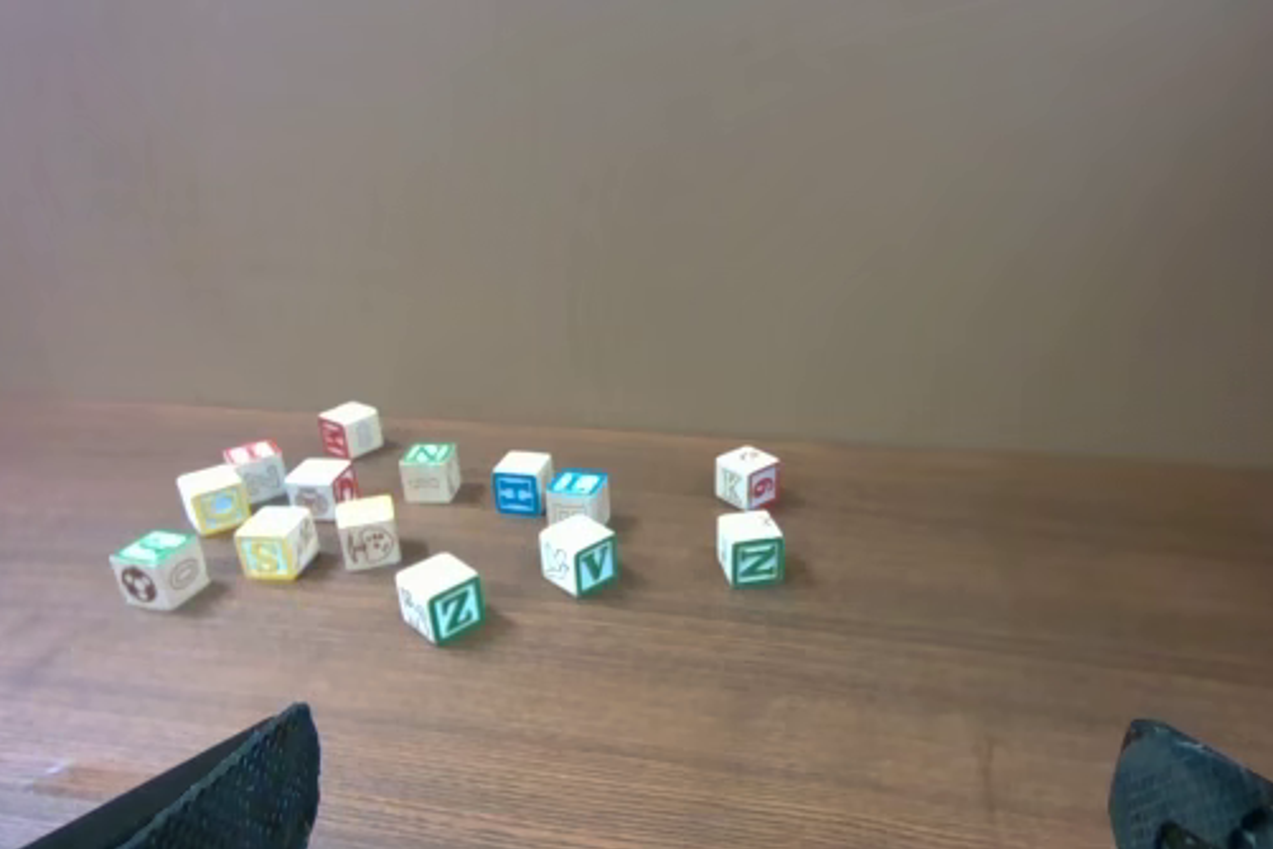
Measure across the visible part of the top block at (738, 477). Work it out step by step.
Actual size ≈ 4.1 cm
Opposite edges: (715, 477), (778, 477)
Size in pixels = 778 - 715 = 63 px
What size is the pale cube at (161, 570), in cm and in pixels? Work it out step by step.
Actual size ≈ 4.2 cm
Opposite edges: (146, 534), (177, 606)
Size in pixels = √((177 - 146)² + (606 - 534)²) = 78 px
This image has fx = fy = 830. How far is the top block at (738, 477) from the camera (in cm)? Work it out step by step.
Depth = focal length × actual size / size in pixels = 830 × 4.1 / 63 = 54.0 cm
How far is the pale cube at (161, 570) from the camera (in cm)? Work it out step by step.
Depth = focal length × actual size / size in pixels = 830 × 4.2 / 78 = 44.7 cm
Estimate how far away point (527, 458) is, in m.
0.541
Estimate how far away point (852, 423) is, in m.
0.633
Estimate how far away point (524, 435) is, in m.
0.644
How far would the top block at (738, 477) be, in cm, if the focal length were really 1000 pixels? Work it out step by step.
Depth = focal length × actual size / size in pixels = 1000 × 4.1 / 63 = 65.1 cm
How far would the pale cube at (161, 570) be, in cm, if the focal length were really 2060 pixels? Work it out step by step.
Depth = focal length × actual size / size in pixels = 2060 × 4.2 / 78 = 110.9 cm
